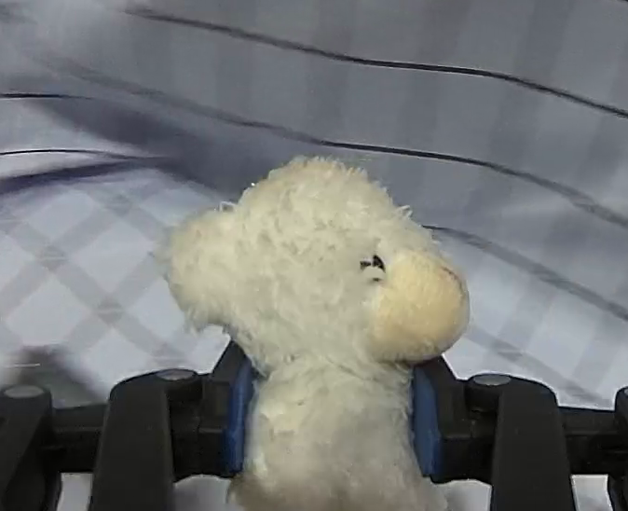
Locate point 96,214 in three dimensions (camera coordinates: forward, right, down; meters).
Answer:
(0.280, -0.090, -0.016)

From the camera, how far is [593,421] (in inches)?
3.45

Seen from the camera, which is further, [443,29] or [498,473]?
[443,29]

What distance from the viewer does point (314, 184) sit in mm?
124

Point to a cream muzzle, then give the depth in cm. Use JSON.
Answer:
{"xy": [420, 307], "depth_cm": 10.8}

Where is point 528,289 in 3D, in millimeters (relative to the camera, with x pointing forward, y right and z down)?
(227, 72, 12)

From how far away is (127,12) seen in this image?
199 mm

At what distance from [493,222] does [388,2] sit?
8.0 centimetres

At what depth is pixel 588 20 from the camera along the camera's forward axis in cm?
15.1

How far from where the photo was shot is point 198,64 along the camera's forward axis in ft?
0.655

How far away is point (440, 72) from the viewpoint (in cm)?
17.3

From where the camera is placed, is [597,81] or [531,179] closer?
[597,81]

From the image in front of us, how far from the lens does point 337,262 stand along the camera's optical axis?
0.115 metres

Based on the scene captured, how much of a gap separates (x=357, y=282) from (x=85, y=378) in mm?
177

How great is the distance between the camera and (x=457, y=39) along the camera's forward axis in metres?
0.164

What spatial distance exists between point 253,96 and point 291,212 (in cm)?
8.9

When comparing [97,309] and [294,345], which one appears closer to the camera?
[294,345]

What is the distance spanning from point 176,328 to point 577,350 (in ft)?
0.498
